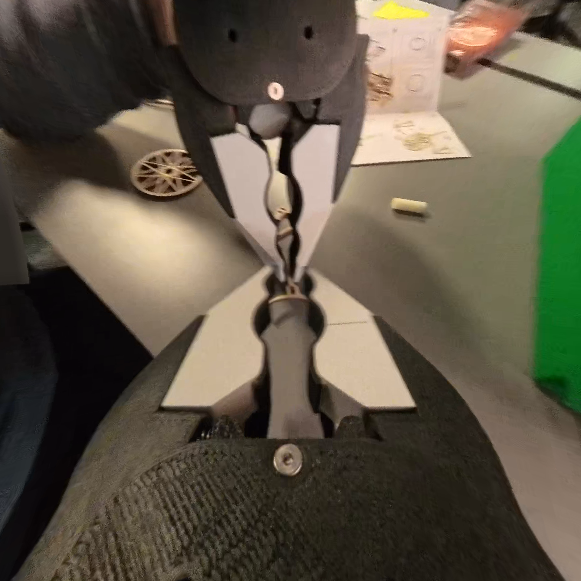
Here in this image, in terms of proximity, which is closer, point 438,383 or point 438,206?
point 438,383

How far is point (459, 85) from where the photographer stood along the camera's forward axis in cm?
33.7

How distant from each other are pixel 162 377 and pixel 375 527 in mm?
62

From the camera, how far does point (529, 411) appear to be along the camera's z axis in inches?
6.02

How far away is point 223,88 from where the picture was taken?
102 mm

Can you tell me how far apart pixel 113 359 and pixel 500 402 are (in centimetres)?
34.2

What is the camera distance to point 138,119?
0.911ft

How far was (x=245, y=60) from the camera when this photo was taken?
98 mm

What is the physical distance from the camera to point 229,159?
0.122 metres

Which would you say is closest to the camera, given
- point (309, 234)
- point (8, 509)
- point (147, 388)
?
point (147, 388)

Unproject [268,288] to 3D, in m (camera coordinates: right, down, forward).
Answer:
(-0.011, -0.001, 0.121)

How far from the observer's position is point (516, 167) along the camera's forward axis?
262 millimetres

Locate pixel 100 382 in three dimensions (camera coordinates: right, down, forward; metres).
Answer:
(-0.195, 0.095, 0.251)

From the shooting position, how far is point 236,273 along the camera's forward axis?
0.192 m

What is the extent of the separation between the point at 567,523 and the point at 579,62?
624mm

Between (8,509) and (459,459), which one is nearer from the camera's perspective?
(459,459)

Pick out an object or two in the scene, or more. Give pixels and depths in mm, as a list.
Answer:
- printed sheet (408,138): 277 mm
- small cream peg (408,206): 222 mm
- spoked wooden wheel (166,176): 232 mm

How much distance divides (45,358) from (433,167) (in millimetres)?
425
